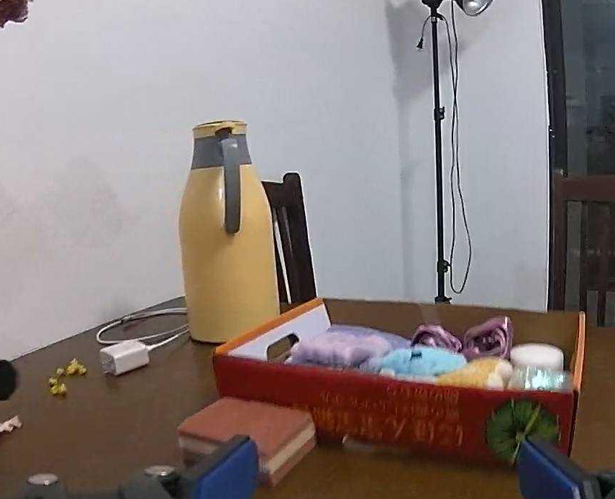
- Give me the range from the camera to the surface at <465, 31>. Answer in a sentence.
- It's roughly 197.8 cm from the lens.
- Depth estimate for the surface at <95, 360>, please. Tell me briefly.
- Somewhere near 73.6 cm.
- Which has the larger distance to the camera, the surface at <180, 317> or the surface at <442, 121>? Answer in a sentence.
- The surface at <442, 121>, it's more distant.
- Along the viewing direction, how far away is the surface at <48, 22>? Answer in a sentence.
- That's 80.7 cm.
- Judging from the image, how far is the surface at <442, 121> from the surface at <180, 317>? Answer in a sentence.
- They're about 133.6 cm apart.
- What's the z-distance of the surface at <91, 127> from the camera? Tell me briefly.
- About 91.8 cm from the camera.
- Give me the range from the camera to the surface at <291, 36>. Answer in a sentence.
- It's roughly 148.2 cm from the lens.
